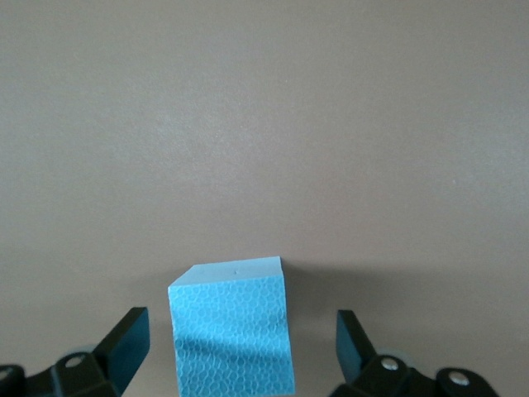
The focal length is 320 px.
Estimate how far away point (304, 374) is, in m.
0.214
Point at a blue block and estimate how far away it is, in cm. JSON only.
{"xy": [233, 327], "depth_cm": 15.0}
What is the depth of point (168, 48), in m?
0.219
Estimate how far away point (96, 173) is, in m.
0.217
